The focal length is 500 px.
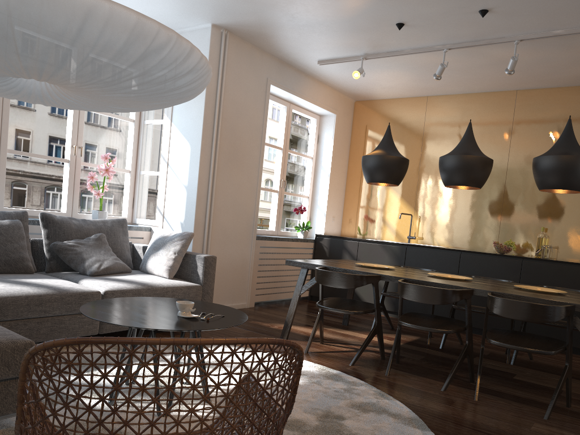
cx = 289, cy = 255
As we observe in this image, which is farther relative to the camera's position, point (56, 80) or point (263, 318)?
point (263, 318)

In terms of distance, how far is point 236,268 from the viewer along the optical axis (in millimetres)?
5420

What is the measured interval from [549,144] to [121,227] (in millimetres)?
4672

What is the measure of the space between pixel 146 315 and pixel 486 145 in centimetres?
496

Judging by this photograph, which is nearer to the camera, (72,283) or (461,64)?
(72,283)

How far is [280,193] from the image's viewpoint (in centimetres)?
628

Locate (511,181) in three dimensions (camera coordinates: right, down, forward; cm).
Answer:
(259, -86, 584)

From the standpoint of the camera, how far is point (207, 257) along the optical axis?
4244 mm

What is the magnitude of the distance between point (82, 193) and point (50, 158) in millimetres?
48998

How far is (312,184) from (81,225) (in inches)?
135

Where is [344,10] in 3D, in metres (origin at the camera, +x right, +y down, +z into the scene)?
(0.45, -2.03, 4.15)

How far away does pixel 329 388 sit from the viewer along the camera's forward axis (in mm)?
3069

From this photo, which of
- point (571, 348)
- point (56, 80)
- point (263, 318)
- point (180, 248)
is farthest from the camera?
point (263, 318)

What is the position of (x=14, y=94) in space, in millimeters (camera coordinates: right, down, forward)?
(-1251, -731, 2275)

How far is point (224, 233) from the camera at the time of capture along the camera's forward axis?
17.1 feet

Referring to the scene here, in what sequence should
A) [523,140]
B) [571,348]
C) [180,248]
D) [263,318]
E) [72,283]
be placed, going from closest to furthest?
[571,348], [72,283], [180,248], [263,318], [523,140]

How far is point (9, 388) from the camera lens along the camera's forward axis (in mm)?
2032

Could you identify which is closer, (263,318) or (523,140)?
(263,318)

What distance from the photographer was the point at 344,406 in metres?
2.79

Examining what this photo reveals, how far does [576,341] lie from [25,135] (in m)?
52.4

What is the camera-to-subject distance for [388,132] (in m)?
4.36

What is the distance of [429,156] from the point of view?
253 inches

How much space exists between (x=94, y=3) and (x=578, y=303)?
2990 millimetres
